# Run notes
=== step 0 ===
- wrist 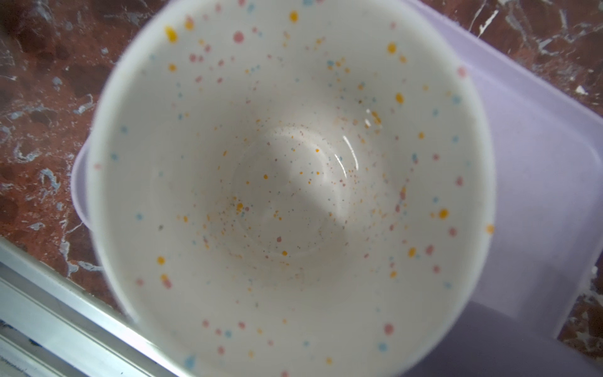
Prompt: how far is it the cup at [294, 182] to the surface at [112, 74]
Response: Approx. 0.146m

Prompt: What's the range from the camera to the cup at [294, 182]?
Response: Approx. 0.126m

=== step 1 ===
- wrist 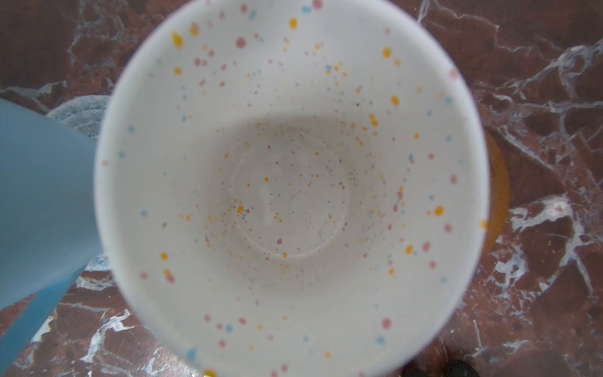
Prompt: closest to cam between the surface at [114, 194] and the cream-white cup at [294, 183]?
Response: The surface at [114, 194]

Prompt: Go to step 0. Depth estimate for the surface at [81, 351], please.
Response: Approx. 0.143m

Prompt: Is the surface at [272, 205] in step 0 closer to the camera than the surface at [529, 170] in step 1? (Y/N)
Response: Y

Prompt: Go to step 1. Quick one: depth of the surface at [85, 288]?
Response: Approx. 0.146m

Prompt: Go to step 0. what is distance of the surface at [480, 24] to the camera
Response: Approx. 0.151m

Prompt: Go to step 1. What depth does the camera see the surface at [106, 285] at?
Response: Approx. 0.147m

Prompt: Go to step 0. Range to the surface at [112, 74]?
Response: Approx. 0.148m

